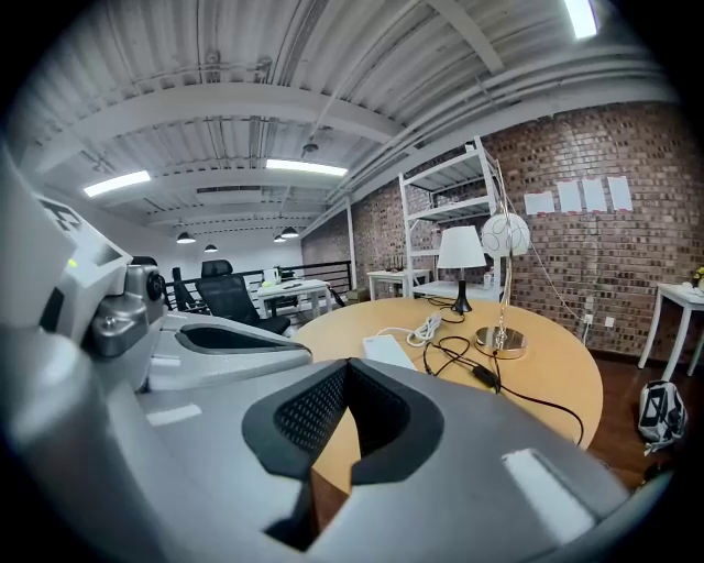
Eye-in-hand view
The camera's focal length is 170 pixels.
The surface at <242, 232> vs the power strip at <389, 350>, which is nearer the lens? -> The power strip at <389, 350>.
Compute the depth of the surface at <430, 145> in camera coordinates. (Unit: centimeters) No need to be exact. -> 187 cm.
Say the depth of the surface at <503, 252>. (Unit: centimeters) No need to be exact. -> 32 cm.
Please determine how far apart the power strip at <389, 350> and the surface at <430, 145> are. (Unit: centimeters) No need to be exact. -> 276 cm.
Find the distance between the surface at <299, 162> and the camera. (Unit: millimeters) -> 1873 mm.
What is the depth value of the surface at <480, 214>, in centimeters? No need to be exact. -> 155 cm.
